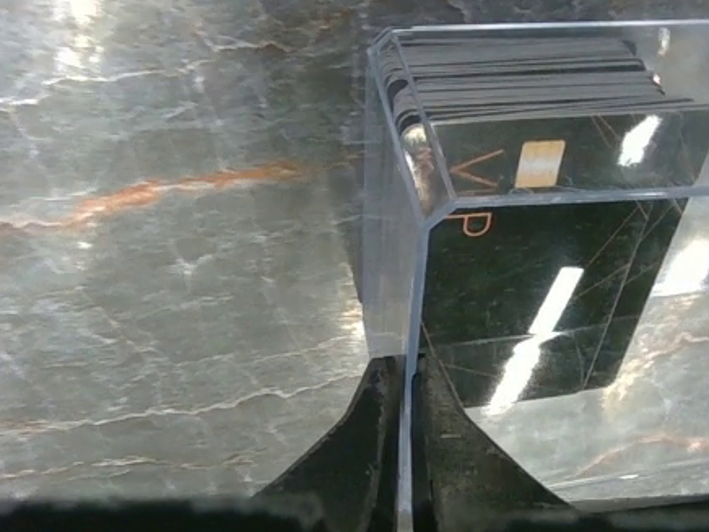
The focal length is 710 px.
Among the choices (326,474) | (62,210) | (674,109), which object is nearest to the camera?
(326,474)

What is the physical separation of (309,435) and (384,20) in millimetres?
149

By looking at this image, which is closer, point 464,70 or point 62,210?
point 464,70

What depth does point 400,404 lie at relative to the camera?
0.117 m

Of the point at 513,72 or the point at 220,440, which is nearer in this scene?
the point at 513,72

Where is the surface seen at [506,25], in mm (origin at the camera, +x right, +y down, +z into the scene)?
(33, -52, 152)

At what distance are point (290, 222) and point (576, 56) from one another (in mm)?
81

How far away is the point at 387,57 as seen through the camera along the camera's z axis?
143mm

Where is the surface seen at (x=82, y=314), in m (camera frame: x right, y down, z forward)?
(-0.072, 0.013, 0.193)

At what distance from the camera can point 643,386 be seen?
0.258m

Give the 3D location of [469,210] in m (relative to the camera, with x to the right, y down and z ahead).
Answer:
(0.021, -0.010, 0.130)

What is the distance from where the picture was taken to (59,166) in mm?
162

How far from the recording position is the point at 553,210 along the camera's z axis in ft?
0.435

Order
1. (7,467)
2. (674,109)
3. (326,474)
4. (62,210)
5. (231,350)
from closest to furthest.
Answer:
(326,474), (674,109), (62,210), (231,350), (7,467)

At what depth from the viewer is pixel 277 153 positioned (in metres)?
0.167

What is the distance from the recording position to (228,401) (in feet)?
0.746

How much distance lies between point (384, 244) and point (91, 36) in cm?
8.1

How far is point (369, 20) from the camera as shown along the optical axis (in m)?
0.148

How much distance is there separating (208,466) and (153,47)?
15.4 centimetres

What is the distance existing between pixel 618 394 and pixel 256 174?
0.168m

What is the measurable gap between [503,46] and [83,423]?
169 mm

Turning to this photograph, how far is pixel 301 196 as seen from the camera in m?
0.176

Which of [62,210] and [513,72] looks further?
[62,210]
